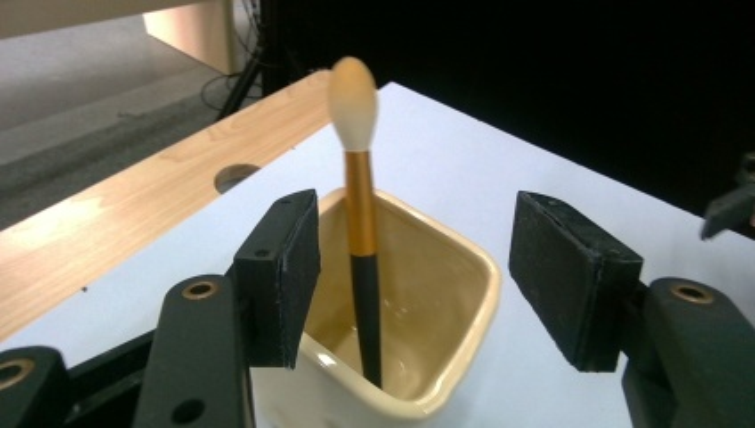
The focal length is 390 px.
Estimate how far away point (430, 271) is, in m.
0.185
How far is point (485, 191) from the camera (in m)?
0.371
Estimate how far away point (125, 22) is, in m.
1.886
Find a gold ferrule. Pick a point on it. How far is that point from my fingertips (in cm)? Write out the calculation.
Where the fingertips would meet: at (412, 236), depth ≈ 11.2 cm
Gold ferrule: at (360, 195), depth ≈ 16.7 cm
Forward = object depth − fingertip depth = 16.7 − 11.2 = 5.5 cm
Right of the fingertips ≈ -1.7 cm
Down from the fingertips ≈ -1.4 cm
Distance = √(forward² + right² + down²) = √(5.5² + (-1.7)² + (-1.4)²) = 5.9 cm
